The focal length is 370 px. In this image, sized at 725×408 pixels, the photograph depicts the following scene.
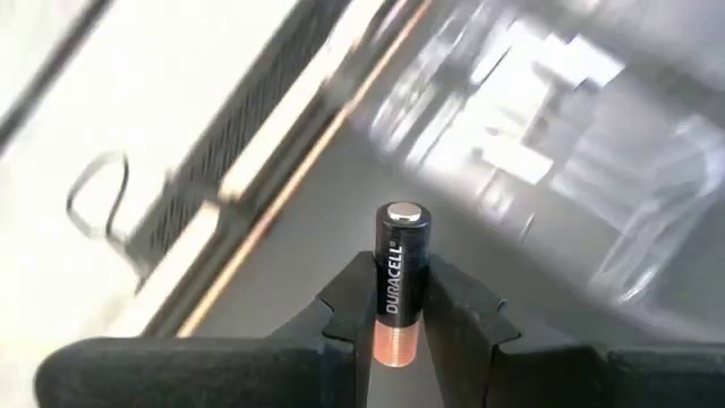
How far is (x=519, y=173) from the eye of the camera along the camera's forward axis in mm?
262

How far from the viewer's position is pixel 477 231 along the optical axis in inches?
10.34

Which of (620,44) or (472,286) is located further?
(620,44)

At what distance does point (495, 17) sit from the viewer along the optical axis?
0.277m

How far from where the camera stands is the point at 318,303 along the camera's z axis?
72 mm

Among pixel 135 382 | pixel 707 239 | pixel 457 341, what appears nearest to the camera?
pixel 135 382

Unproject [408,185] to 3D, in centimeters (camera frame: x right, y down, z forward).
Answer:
(3.2, -1.7, 27.3)

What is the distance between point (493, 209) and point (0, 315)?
1.693 feet

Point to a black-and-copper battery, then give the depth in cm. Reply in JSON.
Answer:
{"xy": [399, 272], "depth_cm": 9.0}

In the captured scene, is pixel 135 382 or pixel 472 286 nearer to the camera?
pixel 135 382

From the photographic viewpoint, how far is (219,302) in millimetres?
280

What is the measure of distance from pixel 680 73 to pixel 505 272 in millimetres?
189

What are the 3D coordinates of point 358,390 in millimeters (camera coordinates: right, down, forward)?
(-1, 31, 62)

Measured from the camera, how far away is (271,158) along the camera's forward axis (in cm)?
27.3

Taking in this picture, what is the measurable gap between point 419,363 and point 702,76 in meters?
0.284

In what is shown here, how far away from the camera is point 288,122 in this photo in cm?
27.5

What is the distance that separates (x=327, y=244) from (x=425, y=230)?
194 mm

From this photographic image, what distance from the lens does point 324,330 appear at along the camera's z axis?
61 mm
